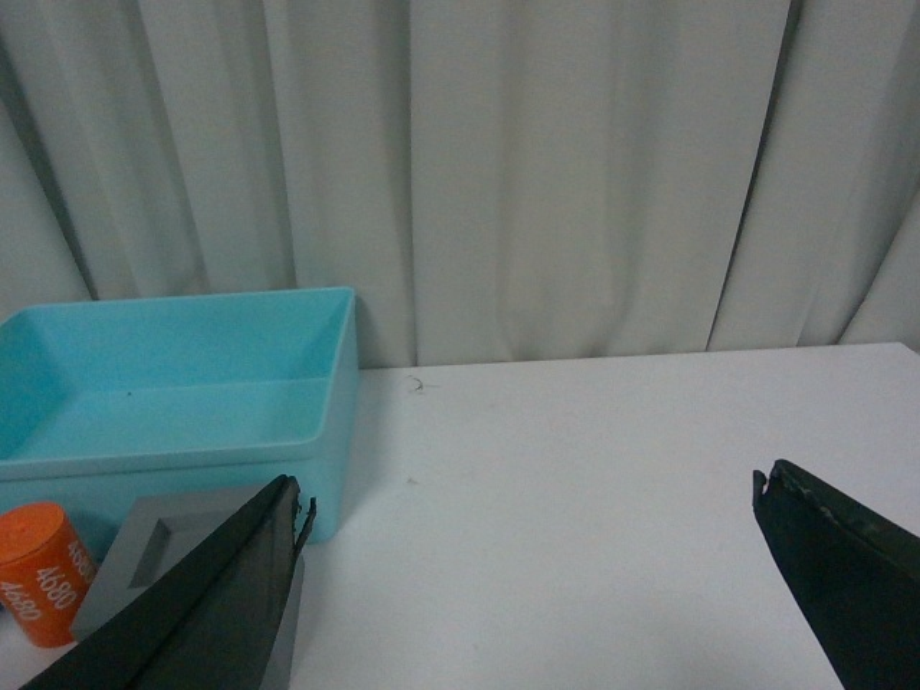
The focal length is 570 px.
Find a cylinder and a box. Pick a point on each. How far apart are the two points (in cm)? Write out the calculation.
Cylinder: pixel (40, 572), depth ≈ 33.0 cm
Box: pixel (174, 387), depth ≈ 59.6 cm
Offset in the image plane ≈ 10.7 cm
Depth offset = 59.6 − 33.0 = 26.6 cm
Distance = √(offset in the image plane² + depth offset²) = √(10.7² + 26.6²) = 28.7 cm
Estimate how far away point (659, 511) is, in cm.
44.9
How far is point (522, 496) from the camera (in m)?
0.464
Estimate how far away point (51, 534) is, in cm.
33.2
